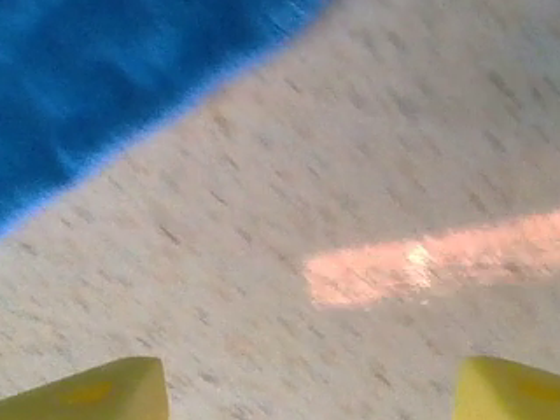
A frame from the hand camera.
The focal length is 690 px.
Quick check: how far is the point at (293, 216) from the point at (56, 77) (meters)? Straight line: 0.065m.
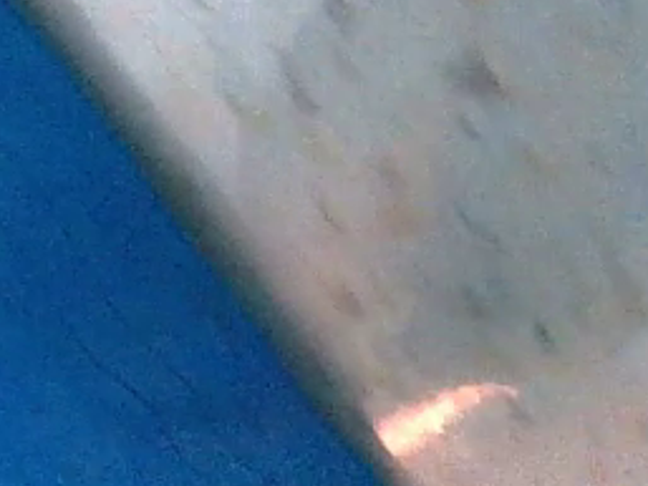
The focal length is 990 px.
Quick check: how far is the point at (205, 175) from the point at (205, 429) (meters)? Straight line: 0.033m.
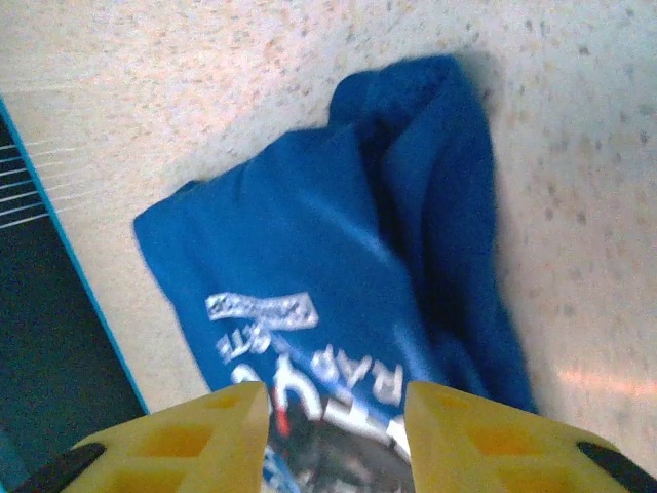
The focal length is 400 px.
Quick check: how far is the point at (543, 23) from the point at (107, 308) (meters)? Straight line: 0.619m.
